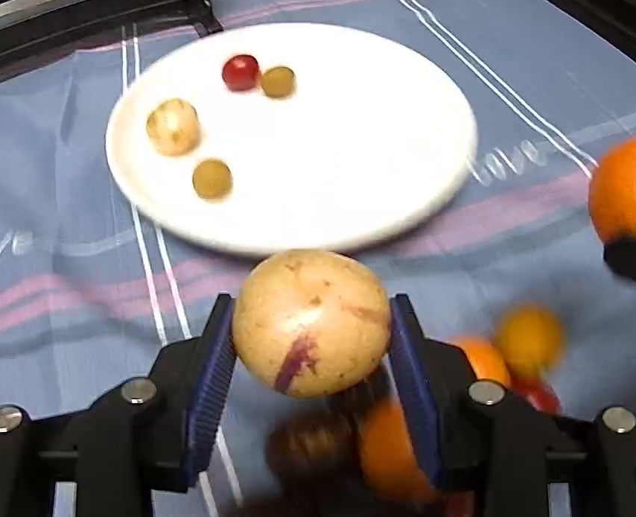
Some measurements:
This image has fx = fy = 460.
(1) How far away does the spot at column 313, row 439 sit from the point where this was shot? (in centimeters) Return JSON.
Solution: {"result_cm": 18.5}
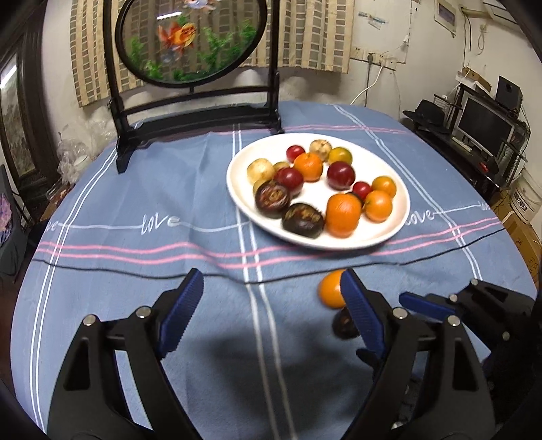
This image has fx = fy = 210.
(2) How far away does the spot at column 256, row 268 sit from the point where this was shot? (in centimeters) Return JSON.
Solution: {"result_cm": 20.4}
